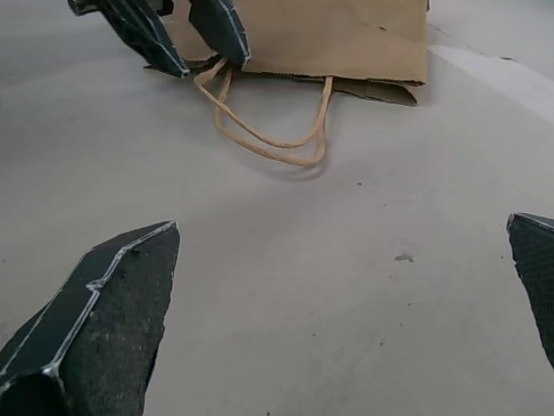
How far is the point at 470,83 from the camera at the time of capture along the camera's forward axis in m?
0.307

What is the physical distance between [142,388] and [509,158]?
0.781 ft

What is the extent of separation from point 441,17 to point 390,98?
169mm

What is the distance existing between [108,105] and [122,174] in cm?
6.5

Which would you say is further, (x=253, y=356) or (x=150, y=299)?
(x=253, y=356)

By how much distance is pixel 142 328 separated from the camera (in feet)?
0.267

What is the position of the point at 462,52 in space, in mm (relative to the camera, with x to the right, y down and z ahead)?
(147, -123, 341)

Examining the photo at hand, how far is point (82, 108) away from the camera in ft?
0.877

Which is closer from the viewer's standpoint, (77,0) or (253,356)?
(253,356)

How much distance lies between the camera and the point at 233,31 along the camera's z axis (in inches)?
10.40

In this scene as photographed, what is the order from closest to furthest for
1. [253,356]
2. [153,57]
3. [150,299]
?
[150,299], [253,356], [153,57]

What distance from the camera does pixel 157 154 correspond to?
0.786 feet

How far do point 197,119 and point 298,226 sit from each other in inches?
3.79

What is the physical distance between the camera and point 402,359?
16.4cm

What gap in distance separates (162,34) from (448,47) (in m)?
0.229

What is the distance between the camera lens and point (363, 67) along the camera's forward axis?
0.297 meters

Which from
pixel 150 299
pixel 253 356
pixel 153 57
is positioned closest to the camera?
pixel 150 299

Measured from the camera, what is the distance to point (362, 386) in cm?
15.8

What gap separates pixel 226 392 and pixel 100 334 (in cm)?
10.0

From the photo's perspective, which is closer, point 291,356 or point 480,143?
point 291,356

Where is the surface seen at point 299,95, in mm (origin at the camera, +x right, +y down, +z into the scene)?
(15, -71, 281)

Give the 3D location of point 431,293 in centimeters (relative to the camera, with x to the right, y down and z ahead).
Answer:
(6.4, 3.5, 18.5)

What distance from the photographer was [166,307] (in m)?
0.094
